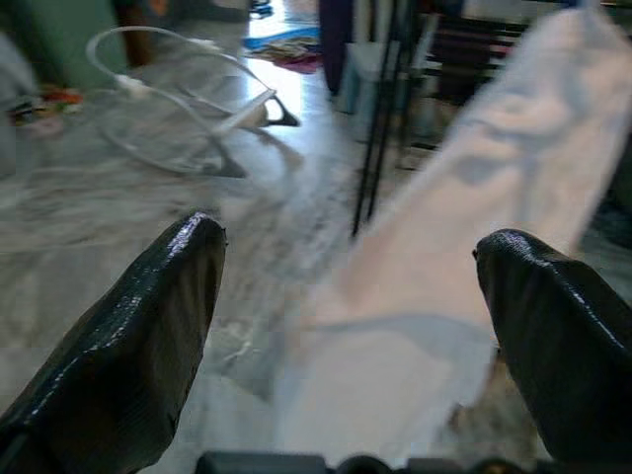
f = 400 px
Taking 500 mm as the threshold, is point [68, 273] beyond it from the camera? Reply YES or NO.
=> YES
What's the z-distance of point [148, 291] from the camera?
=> 6.5 cm
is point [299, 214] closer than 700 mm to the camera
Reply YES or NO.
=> NO
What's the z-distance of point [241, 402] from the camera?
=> 80.4 cm
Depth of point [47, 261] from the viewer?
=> 102.5 cm
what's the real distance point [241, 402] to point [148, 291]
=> 81.5 cm
